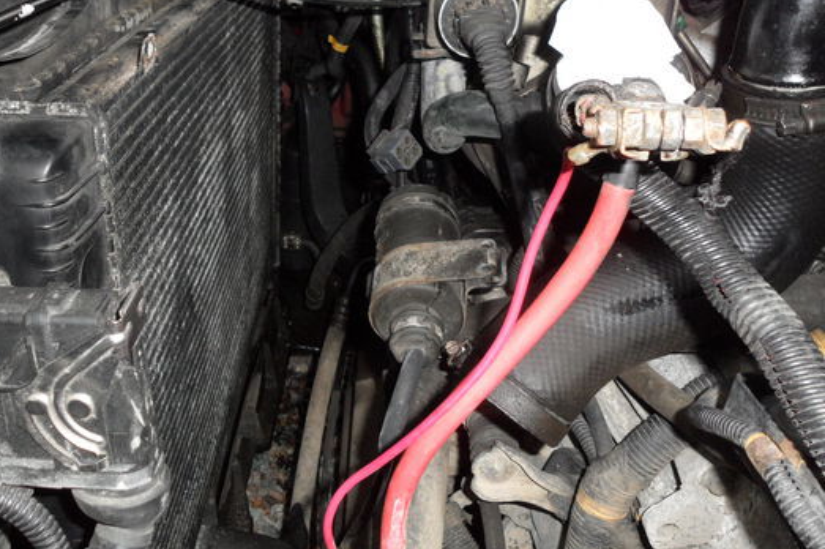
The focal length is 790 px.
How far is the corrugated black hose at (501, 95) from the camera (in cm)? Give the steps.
Edges: (460, 10), (531, 235)
True size ≈ 17.0 cm
Size in pixels = √((531 - 460)² + (235 - 10)²) = 236 px
Depth = focal length · true size / size in pixels = 790 · 17.0 / 236 = 56.9 cm
